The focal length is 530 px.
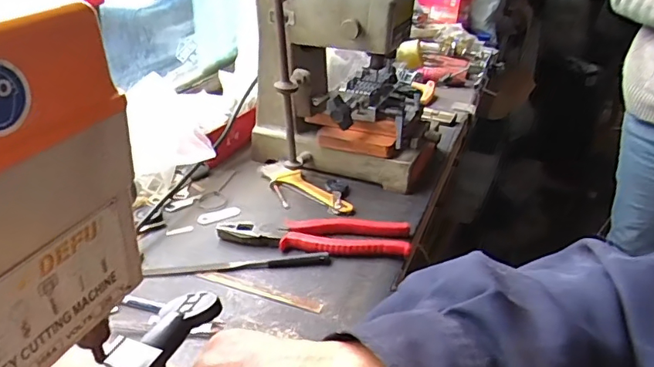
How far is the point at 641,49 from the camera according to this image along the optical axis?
34.01 inches

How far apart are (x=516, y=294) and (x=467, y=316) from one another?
35 mm

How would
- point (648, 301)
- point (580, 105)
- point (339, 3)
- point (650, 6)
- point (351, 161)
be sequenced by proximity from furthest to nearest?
point (580, 105)
point (650, 6)
point (351, 161)
point (339, 3)
point (648, 301)

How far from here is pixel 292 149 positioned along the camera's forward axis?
0.640 metres

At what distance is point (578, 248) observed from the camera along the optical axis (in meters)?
0.366

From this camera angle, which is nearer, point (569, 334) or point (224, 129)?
point (569, 334)

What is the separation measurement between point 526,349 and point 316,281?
28.0cm

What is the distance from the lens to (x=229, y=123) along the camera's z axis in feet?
2.257

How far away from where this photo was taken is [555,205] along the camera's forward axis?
5.100 ft

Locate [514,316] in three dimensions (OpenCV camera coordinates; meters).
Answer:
(0.087, 0.062, 0.245)

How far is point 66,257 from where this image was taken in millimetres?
212

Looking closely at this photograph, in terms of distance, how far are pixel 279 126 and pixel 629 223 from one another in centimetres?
75.6

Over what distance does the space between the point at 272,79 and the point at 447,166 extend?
0.804ft

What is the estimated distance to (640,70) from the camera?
0.867 m

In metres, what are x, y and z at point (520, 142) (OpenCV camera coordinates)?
(0.535, -0.114, 1.458)

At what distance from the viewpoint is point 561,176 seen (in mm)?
1544

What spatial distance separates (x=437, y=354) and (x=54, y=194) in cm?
16.6

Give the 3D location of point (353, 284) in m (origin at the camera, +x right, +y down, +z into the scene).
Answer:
(0.024, 0.093, 0.490)

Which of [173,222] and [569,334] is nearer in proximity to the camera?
[569,334]

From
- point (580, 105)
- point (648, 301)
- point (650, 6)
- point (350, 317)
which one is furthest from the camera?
point (580, 105)

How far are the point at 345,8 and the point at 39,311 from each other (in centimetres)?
44.1

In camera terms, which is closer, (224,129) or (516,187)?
(224,129)

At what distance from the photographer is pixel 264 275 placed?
1.648ft
